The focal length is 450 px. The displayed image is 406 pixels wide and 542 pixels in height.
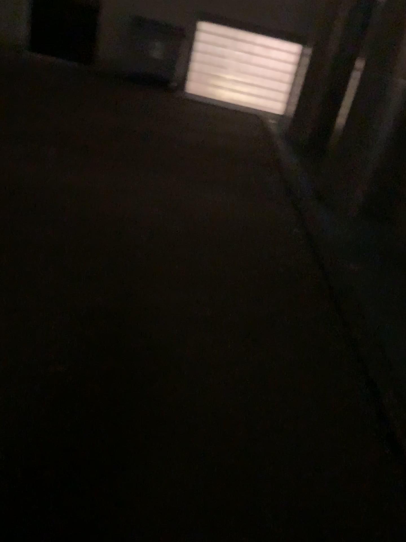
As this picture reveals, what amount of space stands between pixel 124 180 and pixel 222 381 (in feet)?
9.32

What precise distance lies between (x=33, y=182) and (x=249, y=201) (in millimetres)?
2044

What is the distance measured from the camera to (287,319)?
273cm

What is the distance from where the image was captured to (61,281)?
2.67m

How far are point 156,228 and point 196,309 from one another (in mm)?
1135

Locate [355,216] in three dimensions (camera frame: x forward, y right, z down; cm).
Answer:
(462, 155, -50)

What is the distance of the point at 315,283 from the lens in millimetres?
3193

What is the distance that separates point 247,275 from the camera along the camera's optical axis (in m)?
3.16

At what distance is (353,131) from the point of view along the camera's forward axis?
4.55 m

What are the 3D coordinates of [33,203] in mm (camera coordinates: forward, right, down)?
(3596, -1334, -489)

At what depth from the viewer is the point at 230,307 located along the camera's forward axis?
9.04 feet

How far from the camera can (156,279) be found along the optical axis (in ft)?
9.48

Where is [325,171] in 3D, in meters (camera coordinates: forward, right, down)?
(4.92, 1.34, -1.01)

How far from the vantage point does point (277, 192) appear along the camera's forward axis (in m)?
4.98

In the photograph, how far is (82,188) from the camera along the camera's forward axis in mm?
4062
